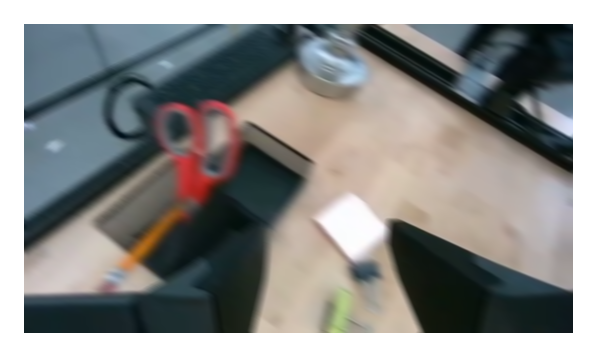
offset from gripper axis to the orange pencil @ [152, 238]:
169 mm to the left; 103 mm down
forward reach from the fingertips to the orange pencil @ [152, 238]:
161 mm
